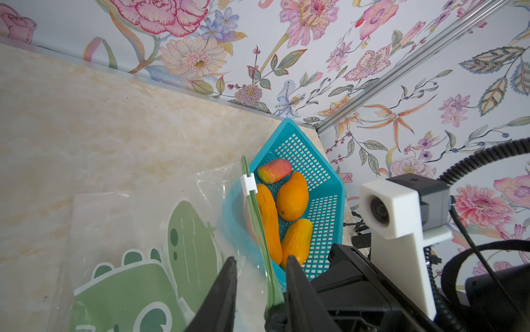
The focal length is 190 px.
Only counting the approach direction, the mango at 277,168 is forward of the fingertip plane by 35.6 cm.
Laterally, the mango at 277,168 lies away from the gripper tips by 3.7 cm right.
